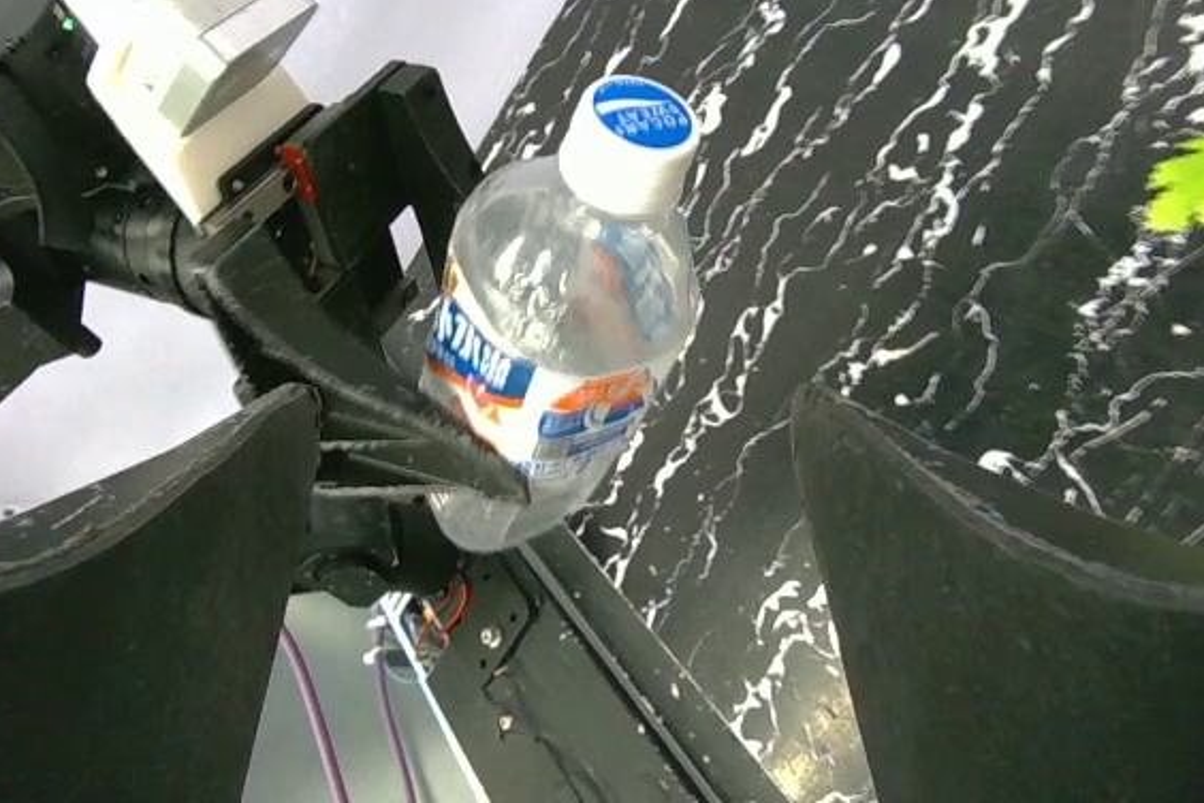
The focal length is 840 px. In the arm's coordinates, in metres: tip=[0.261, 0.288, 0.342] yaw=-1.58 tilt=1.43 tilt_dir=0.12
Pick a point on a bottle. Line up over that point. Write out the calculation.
Bottle: pixel (571, 300)
Spot straight below the gripper: (1073, 613)
Offset right in the image: about -0.027 m
Offset up in the image: about 0.046 m
Image right, in the arm's axes = (cos(yaw), sin(yaw)) = (cos(-1.58), sin(-1.58)) = (-0.009, -1.000)
Image up, in the arm's axes = (-sin(yaw), cos(yaw)) = (1.000, -0.009)
Move = offset right * image right + offset up * image up = -0.027 * (-0.009, -1.000) + 0.046 * (1.000, -0.009) = (0.046, 0.027) m
Target = tip + move = (0.261, 0.288) + (0.046, 0.027) = (0.307, 0.315) m
Length of the move = sqrt(0.046^2 + 0.027^2) = 0.053 m
Lined up already (within 0.02 m)? 0.053 >= 0.02, so no
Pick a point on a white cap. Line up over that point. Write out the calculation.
White cap: pixel (628, 150)
Spot straight below the gripper: (1073, 613)
Offset right in the image: about 0.005 m (as if seen from straight overhead; perspective puts the point's pixel left of the landing spot)
Offset up in the image: about 0.066 m
Image right, in the arm's axes = (cos(yaw), sin(yaw)) = (cos(-1.58), sin(-1.58)) = (-0.009, -1.000)
Image up, in the arm's axes = (-sin(yaw), cos(yaw)) = (1.000, -0.009)
Move = offset right * image right + offset up * image up = 0.005 * (-0.009, -1.000) + 0.066 * (1.000, -0.009) = (0.066, -0.006) m
Target = tip + move = (0.261, 0.288) + (0.066, -0.006) = (0.327, 0.282) m
Length of the move = sqrt(0.066^2 + (-0.006)^2) = 0.066 m
Lined up already (within 0.02 m)? 0.066 >= 0.02, so no
